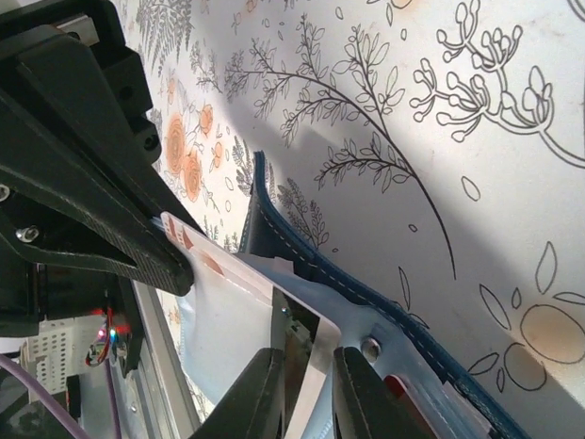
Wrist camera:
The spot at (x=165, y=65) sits 0.30 meters from the camera.
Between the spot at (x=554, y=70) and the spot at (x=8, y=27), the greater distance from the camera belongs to the spot at (x=8, y=27).
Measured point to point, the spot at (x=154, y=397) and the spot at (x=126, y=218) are 0.27 meters apart.
